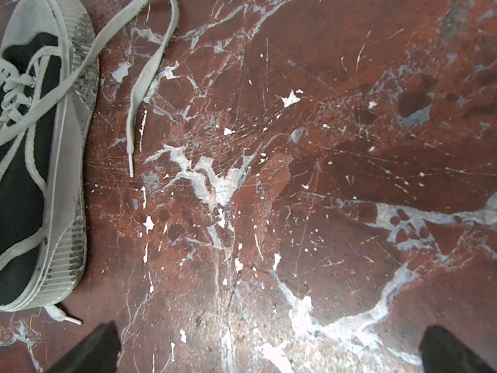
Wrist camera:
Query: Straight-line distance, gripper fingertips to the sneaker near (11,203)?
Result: Approximately 0.216m
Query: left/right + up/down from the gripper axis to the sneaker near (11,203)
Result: Left 0.176m, down 0.033m
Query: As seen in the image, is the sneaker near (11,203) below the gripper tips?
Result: No
